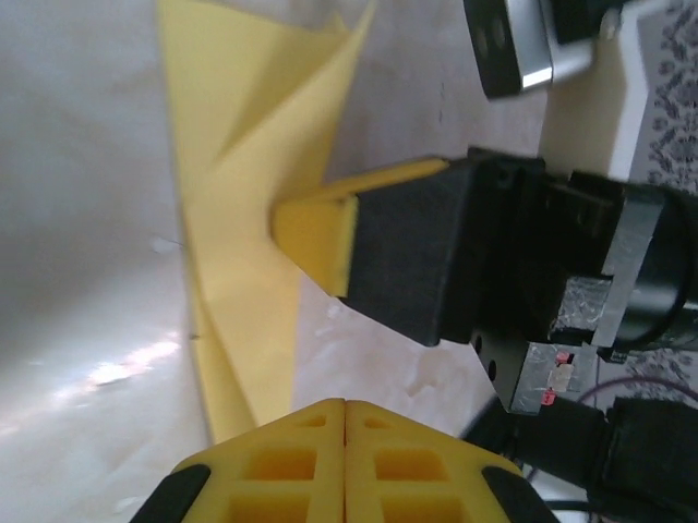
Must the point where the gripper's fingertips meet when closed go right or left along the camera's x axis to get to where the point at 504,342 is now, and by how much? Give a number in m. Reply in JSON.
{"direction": "right", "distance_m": 0.049}

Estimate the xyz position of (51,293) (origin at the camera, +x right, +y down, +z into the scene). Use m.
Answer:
(-0.075, 0.007, 0.110)

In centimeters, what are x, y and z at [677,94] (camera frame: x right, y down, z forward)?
(36.6, -18.6, 46.3)

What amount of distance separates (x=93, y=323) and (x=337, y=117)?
0.114m

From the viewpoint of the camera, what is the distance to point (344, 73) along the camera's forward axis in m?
0.170

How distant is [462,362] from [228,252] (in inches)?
7.96

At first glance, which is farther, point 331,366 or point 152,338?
point 331,366

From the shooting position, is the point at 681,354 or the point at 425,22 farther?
the point at 681,354

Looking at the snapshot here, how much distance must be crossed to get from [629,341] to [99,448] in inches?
6.71

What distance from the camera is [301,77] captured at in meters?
0.157

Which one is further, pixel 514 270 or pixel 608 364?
pixel 608 364

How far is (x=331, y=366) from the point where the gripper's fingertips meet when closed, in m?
0.100

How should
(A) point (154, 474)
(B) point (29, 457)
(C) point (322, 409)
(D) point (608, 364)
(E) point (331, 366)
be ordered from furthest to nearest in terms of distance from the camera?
(D) point (608, 364) → (E) point (331, 366) → (A) point (154, 474) → (B) point (29, 457) → (C) point (322, 409)

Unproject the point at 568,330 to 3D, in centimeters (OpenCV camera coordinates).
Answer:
(6.0, 1.7, 11.3)

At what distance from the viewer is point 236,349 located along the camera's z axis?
0.153 metres

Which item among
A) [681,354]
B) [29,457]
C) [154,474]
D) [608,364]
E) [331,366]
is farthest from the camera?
[608,364]

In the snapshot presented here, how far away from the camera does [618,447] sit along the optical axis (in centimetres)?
28.9

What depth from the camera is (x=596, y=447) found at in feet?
0.995

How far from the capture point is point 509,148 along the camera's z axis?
0.982 ft

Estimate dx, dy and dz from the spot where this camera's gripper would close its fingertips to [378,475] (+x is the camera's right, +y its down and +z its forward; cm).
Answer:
(0.5, 0.0, -2.5)

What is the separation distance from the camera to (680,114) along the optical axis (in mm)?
467

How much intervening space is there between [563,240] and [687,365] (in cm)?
58.1

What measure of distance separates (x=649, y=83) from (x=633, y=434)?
396 millimetres

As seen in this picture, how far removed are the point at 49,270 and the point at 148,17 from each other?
7.3 cm

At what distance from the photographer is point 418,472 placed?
2.91 inches

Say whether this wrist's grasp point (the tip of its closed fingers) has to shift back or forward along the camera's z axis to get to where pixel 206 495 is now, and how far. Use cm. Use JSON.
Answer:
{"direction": "back", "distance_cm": 3.6}

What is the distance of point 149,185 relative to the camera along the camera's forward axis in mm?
124
